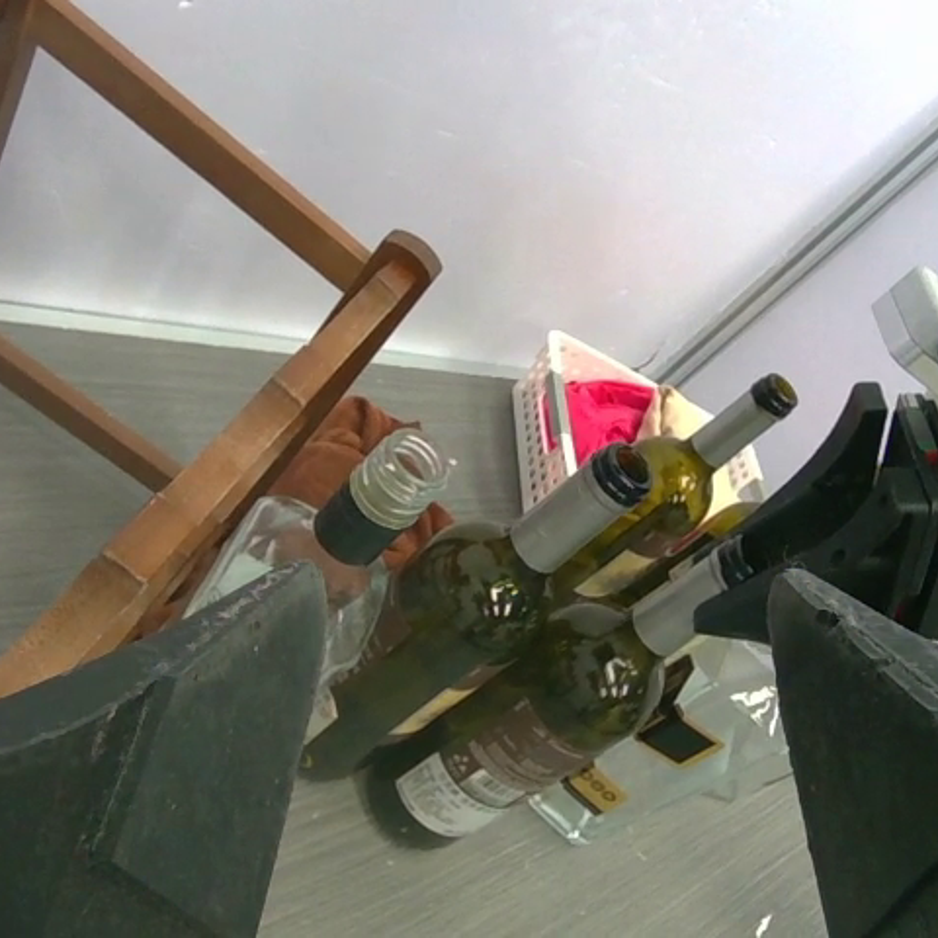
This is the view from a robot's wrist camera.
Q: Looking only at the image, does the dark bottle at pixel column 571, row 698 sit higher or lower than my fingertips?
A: Lower
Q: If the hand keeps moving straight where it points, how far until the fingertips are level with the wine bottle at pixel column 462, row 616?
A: 12.3 centimetres
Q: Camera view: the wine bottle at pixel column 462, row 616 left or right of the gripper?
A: Left
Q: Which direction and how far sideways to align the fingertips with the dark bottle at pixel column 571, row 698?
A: 1.0 centimetres right
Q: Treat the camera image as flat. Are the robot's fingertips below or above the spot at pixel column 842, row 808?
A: Above
